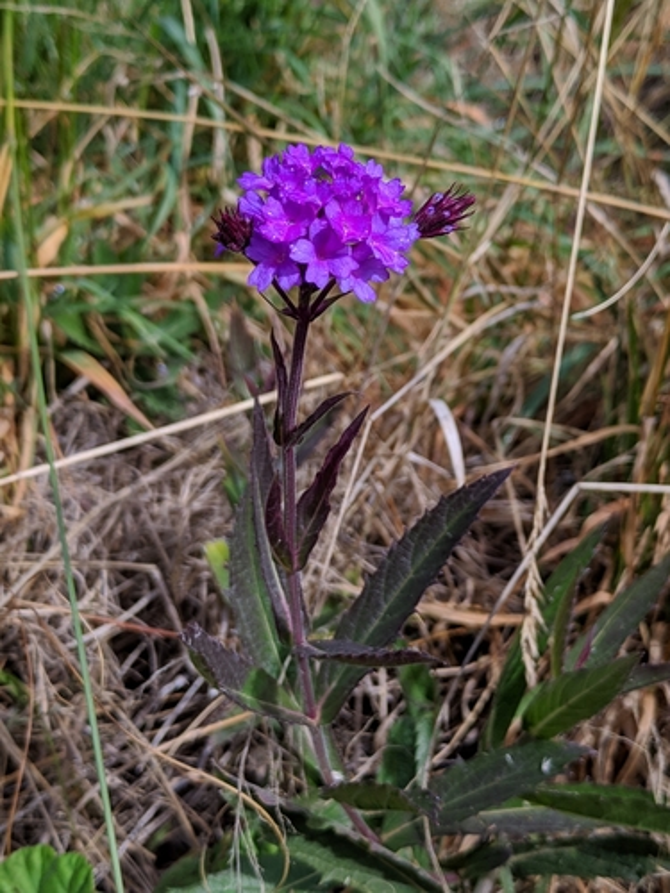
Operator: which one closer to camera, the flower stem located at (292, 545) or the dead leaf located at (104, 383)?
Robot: the flower stem
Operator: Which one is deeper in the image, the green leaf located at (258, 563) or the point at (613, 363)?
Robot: the point at (613, 363)
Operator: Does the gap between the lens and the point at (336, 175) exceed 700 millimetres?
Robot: nope
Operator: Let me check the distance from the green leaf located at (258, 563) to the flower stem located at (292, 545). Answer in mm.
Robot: 40 millimetres
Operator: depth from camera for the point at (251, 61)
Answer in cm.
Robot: 56.6 centimetres
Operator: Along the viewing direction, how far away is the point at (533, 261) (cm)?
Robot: 54.6 centimetres
